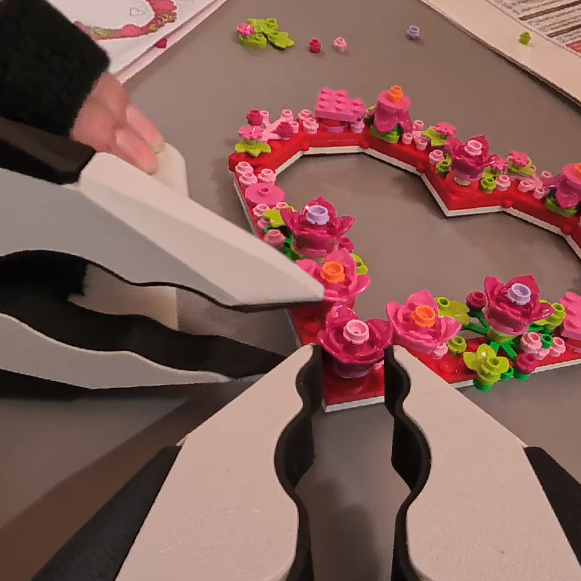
Can you tell if the spot at x=198, y=576 is closer to the camera than the pink flower near x=353, y=333?
Yes
Would you say the spot at x=188, y=388 sits under 9 centimetres away from the camera?
No
need distance the pink flower near x=353, y=333 to the spot at x=188, y=388
7.3 centimetres
the spot at x=393, y=277 vs the spot at x=315, y=294, which is further away
The spot at x=393, y=277
